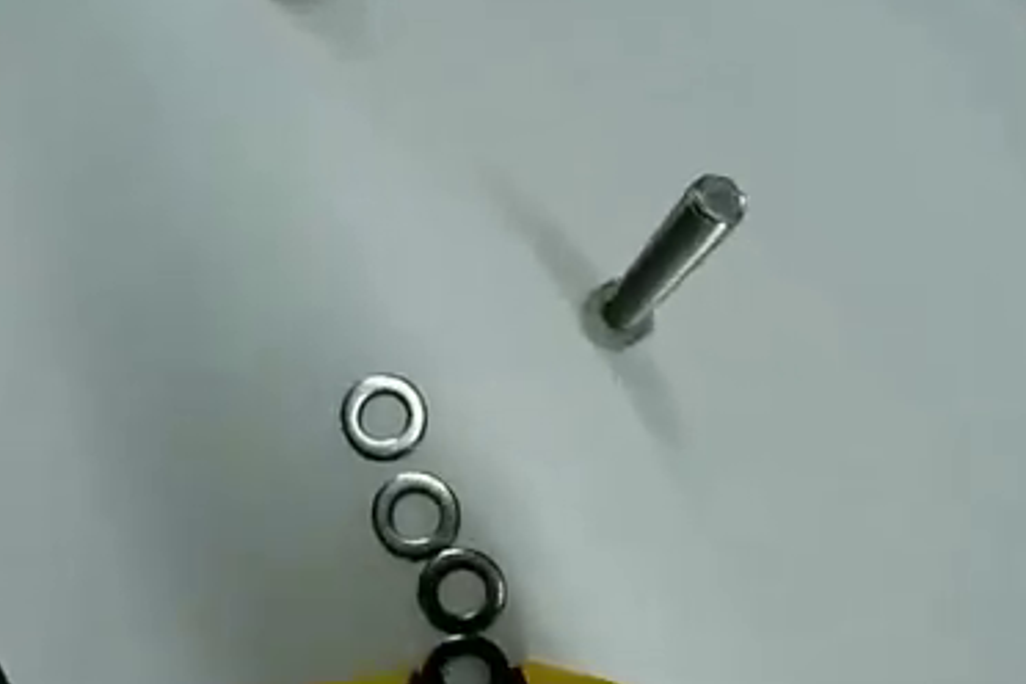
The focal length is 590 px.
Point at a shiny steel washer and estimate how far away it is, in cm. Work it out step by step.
Pixel: (381, 387)
Endpoints: (343, 417), (426, 417)
Size in pixels = 426 - 343 = 83 px
Physical size ≈ 1.9 cm
Depth = focal length × physical size / size in pixels = 590 × 1.9 / 83 = 13.5 cm
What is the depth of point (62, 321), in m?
0.135
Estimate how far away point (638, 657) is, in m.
0.121
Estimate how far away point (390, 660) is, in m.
0.121
